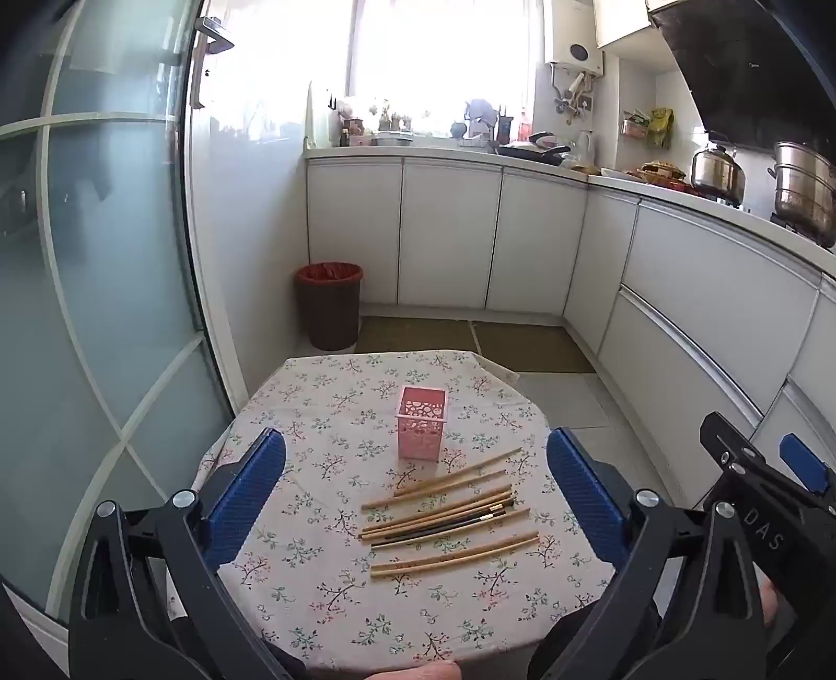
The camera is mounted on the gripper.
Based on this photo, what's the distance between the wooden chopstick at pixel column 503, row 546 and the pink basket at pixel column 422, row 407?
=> 26.2 centimeters.
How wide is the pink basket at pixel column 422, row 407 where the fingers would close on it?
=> 6.8 centimeters.
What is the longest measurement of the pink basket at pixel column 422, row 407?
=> 11.7 centimeters.
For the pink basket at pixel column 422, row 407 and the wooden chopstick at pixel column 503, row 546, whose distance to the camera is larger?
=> The pink basket.
